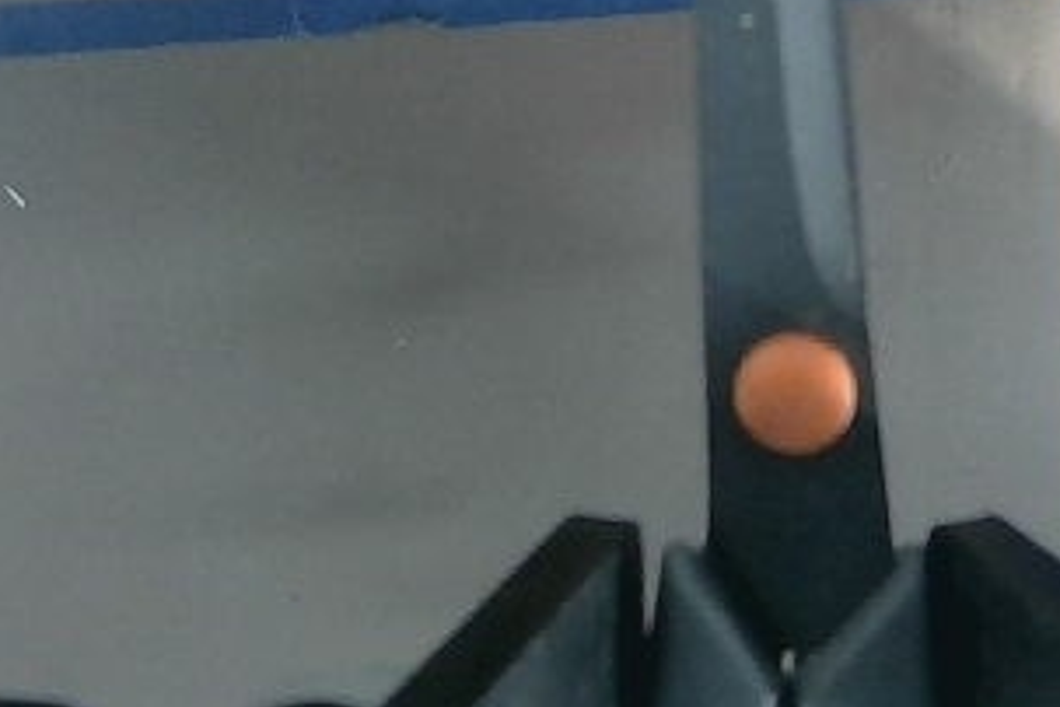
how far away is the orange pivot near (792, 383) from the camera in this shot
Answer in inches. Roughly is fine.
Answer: Depth: 6 in.
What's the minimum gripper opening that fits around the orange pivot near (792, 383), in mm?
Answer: 11 mm or so.
